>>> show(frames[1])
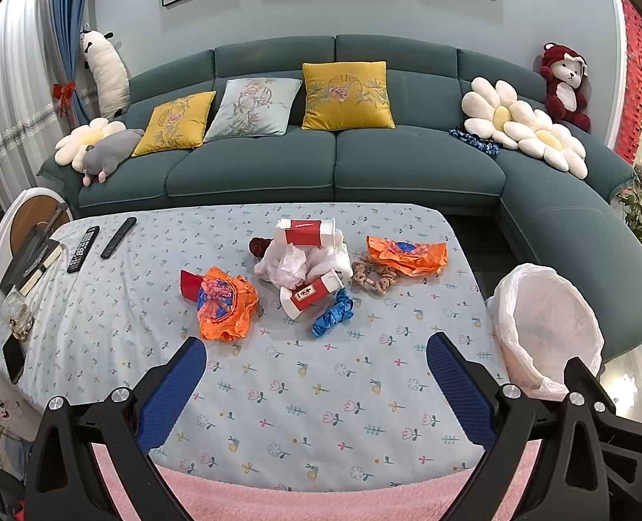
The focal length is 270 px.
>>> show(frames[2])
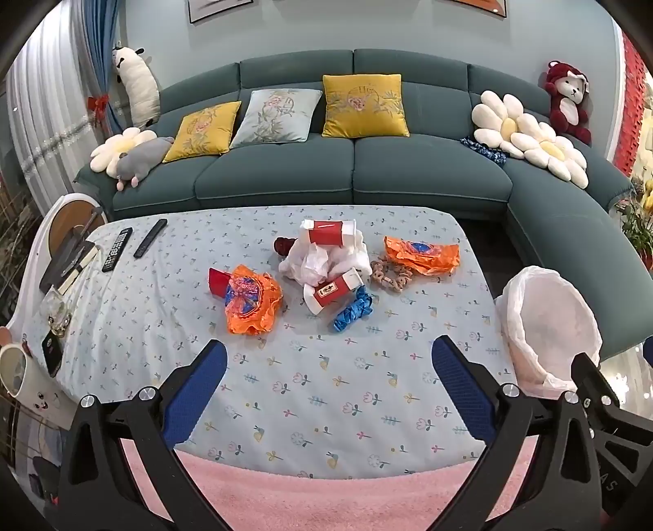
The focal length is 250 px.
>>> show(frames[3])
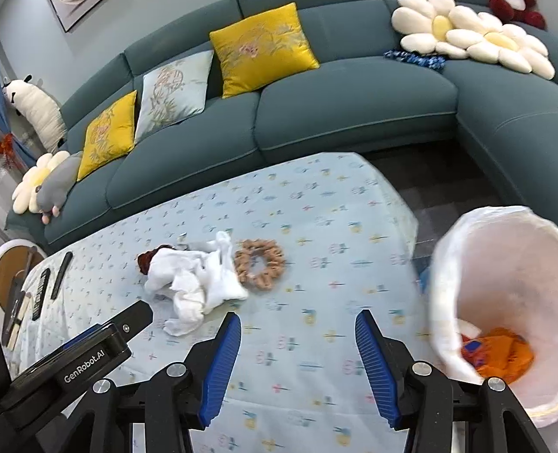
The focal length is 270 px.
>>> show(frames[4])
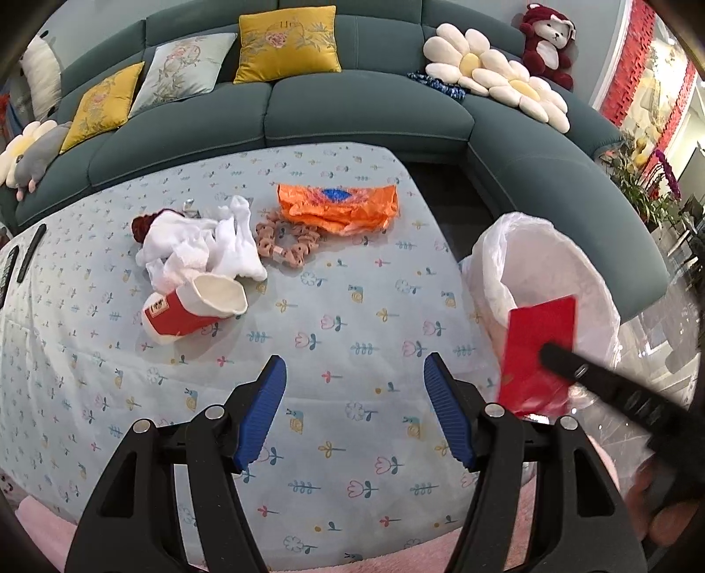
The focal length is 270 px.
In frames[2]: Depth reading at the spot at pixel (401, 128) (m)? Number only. 1.066
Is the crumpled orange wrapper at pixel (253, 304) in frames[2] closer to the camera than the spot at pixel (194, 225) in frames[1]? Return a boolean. True
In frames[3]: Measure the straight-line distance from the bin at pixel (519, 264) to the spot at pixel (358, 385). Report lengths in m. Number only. 0.299
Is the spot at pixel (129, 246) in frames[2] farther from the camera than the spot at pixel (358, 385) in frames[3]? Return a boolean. True
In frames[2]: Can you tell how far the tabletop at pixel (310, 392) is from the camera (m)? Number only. 0.299
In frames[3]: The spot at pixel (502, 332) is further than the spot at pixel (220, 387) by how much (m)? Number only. 0.239
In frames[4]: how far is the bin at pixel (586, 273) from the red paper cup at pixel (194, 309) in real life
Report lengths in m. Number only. 0.497
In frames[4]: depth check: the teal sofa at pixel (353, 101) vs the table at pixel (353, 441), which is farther teal sofa
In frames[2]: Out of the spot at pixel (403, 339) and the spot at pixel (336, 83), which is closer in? spot at pixel (403, 339)
